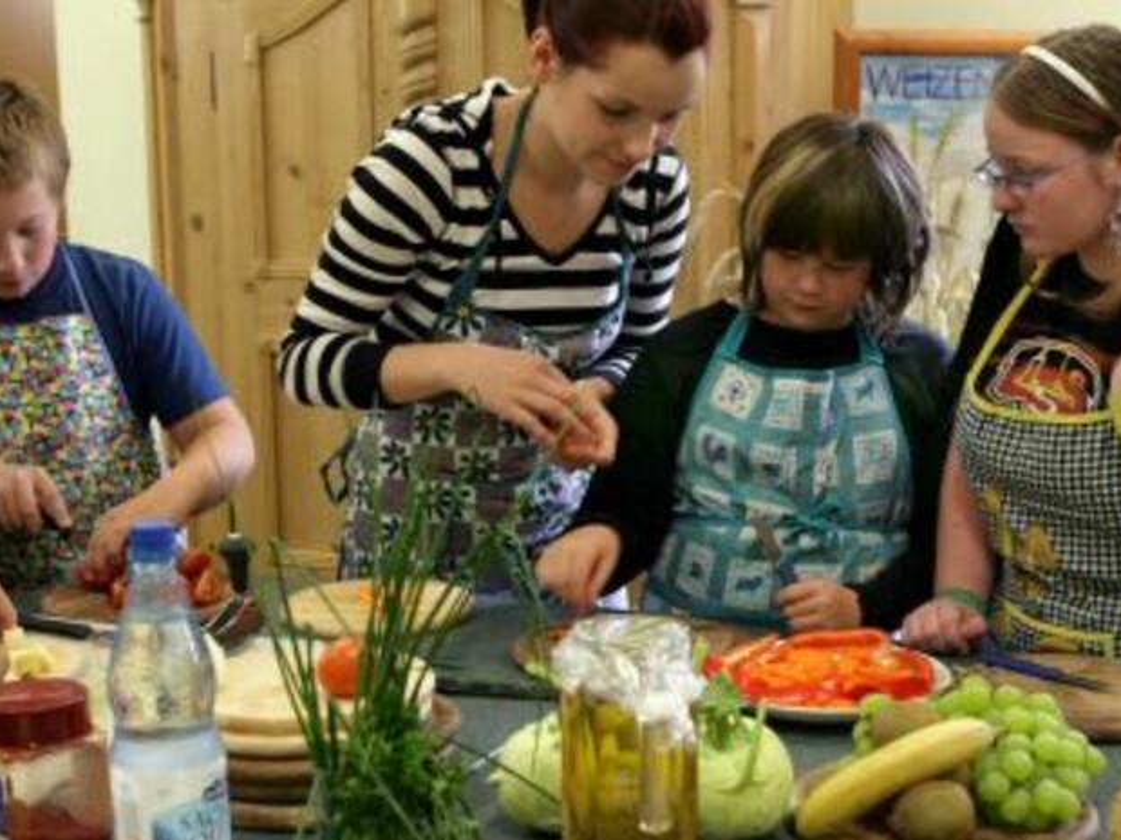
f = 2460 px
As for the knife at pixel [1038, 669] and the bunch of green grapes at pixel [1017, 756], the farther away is the knife.
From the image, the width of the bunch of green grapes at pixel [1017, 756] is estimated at 0.10 m.
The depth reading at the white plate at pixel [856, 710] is 2.07 m.
